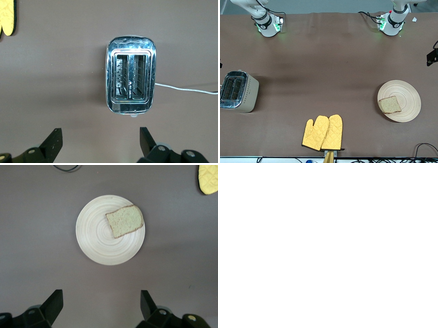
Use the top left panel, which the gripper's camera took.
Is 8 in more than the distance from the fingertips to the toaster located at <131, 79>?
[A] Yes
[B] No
[B] No

